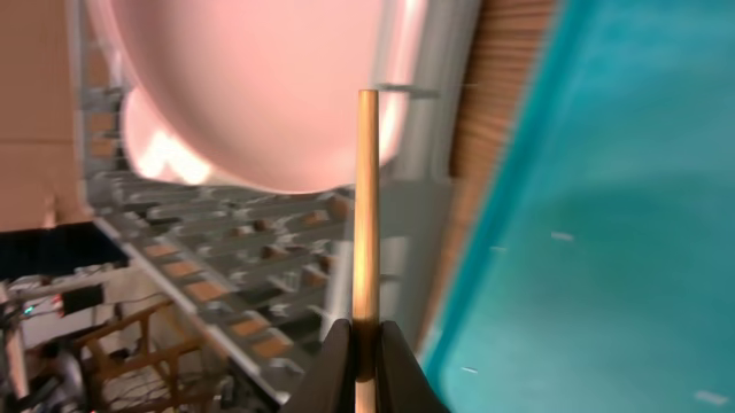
lens-to-spot at pixel (588, 249) distance = 8.5 inches
the spot at pixel (610, 23) to the spot at pixel (318, 53) straight line = 6.2 inches
true distance the spot at pixel (538, 379) to the spot at pixel (710, 96) = 7.3 inches
relative depth the spot at pixel (538, 379) wrt the spot at pixel (318, 53) = 1.4 inches
depth to the spot at pixel (710, 96) = 6.9 inches
camera depth of the spot at pixel (610, 23) = 7.8 inches
measured distance the spot at pixel (619, 174) to the spot at pixel (633, 394) = 4.9 inches
